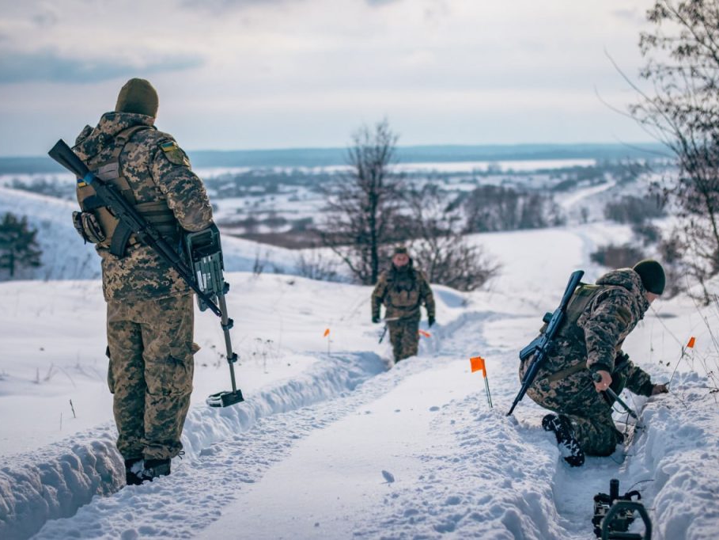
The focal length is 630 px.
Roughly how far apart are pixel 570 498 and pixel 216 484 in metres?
2.48

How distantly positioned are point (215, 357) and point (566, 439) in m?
5.09

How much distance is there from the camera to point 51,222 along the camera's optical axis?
64.0 m

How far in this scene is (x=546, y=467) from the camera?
4.50m

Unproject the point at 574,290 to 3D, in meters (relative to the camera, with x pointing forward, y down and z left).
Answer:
(5.22, 0.17, -1.77)

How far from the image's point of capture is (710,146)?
1029cm

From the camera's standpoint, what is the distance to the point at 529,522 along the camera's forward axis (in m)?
3.70

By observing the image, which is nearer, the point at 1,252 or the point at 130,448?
the point at 130,448

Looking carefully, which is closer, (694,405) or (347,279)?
(694,405)

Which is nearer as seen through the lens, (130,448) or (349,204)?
(130,448)

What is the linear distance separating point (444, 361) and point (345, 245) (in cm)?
1851

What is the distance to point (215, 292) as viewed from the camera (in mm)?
4807

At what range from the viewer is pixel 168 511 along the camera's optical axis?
388 cm

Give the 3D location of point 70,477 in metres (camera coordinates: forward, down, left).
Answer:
(4.28, 1.41, 1.98)

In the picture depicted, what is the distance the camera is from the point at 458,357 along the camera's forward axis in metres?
10.1

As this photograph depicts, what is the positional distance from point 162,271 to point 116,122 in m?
1.11

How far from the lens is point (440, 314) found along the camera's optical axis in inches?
631

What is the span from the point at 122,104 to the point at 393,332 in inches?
257

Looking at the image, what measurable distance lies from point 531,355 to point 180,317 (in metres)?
2.91

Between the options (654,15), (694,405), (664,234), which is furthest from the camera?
(664,234)

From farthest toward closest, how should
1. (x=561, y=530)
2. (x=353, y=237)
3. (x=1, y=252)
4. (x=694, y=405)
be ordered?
(x=1, y=252) > (x=353, y=237) > (x=694, y=405) > (x=561, y=530)

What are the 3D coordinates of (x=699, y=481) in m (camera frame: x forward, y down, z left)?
(3.66, 1.22, -1.95)

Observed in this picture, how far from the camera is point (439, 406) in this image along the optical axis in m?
6.11
